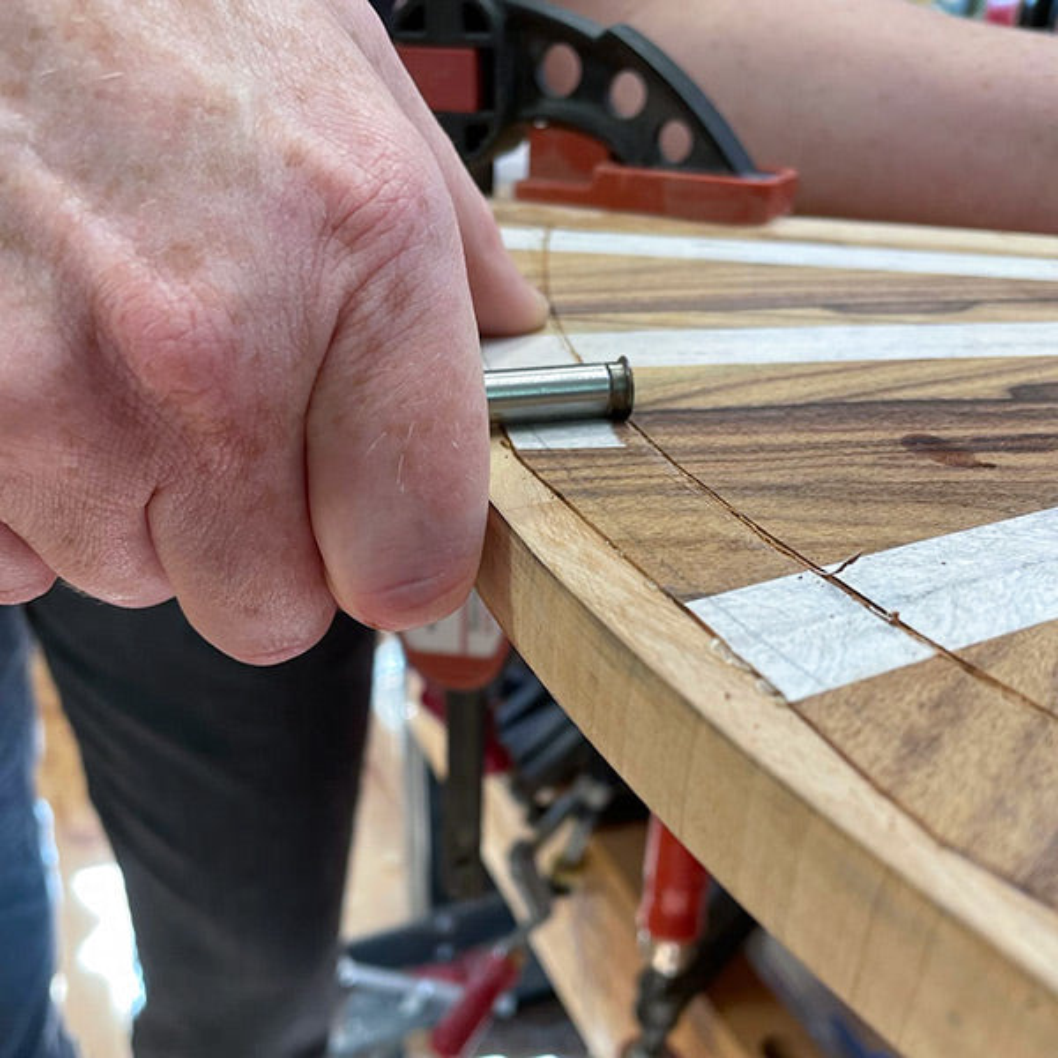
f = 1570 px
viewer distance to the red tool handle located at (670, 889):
29.1 inches
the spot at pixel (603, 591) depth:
15.1 inches
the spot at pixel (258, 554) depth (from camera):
16.7 inches
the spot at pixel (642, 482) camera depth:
16.7 inches
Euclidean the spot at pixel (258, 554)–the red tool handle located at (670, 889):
15.1 inches
